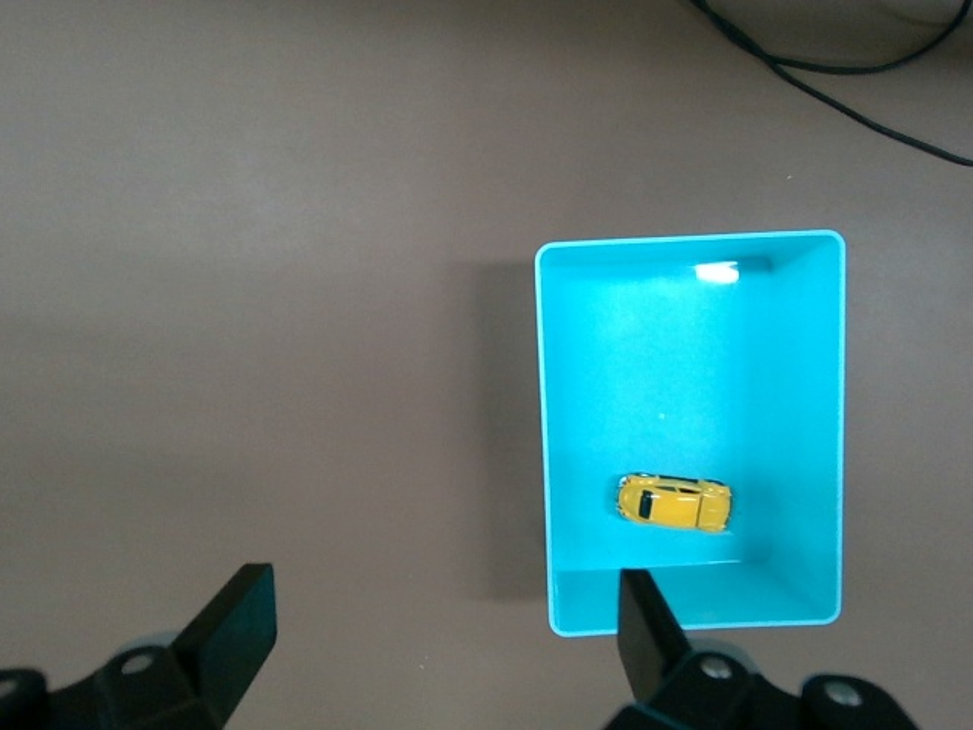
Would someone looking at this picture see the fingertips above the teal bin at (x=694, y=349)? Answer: no
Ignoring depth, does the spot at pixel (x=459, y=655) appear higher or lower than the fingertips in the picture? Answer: lower
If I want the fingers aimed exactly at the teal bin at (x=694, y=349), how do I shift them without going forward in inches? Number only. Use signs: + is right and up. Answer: (8.1, 1.3)
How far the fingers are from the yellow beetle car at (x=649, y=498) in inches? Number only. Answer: 16.0
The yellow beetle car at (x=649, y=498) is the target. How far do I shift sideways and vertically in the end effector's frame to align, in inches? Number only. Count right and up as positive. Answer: (6.3, -4.0)
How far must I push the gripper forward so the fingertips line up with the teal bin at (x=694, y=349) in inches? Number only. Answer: 15.4
